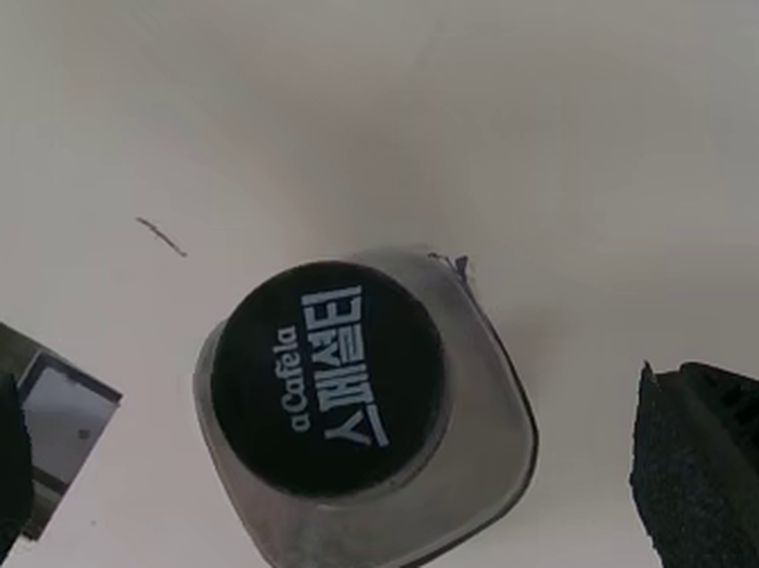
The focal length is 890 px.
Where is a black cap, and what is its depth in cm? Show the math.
Location: (331, 358)
Opposite edges: (211, 380), (442, 380)
Apparent size = 442 - 211 = 231 px
Actual size: about 3.7 cm
Distance = focal length * actual size / apparent size = 890 * 3.7 / 231 = 14.3 cm
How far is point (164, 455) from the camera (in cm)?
30.7
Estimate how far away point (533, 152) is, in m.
0.320
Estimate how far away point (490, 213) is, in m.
0.316
